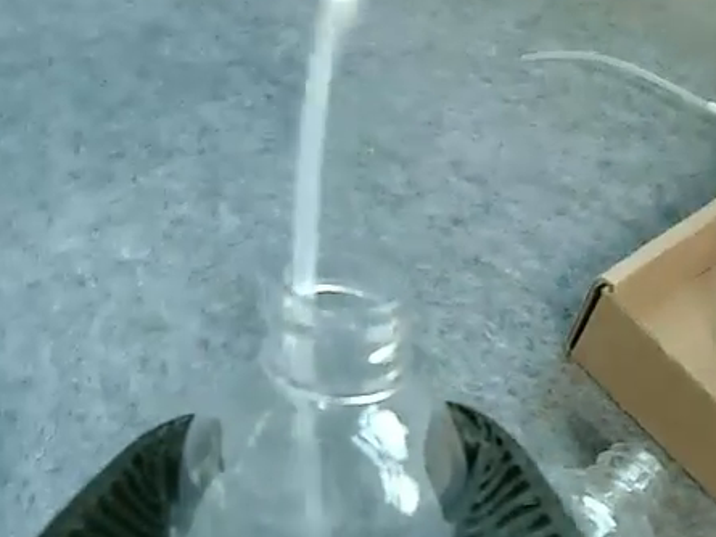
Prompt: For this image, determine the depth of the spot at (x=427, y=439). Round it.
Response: 5 in

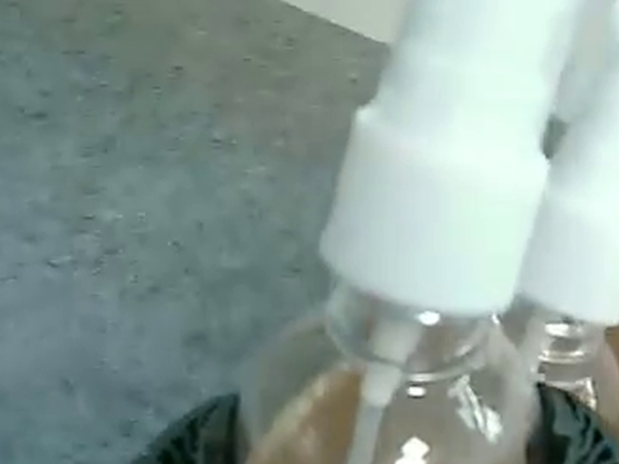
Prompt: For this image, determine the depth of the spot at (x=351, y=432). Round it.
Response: 4 in

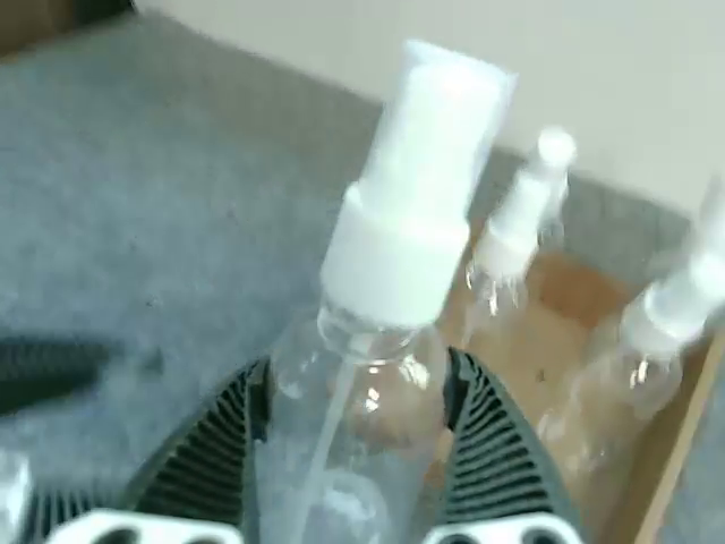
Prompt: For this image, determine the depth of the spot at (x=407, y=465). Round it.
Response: 5 in

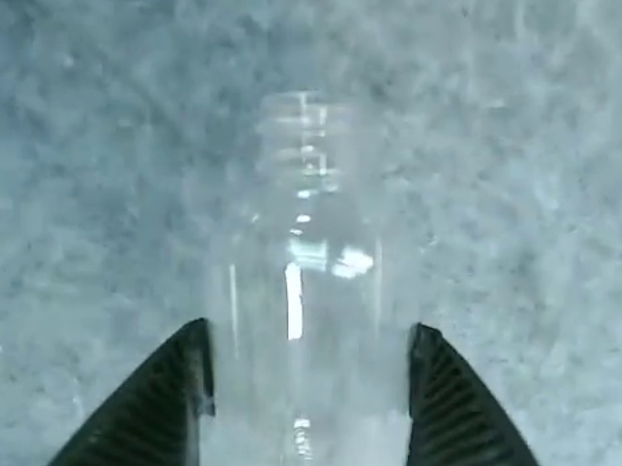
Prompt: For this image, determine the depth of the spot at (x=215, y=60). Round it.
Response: 5 in

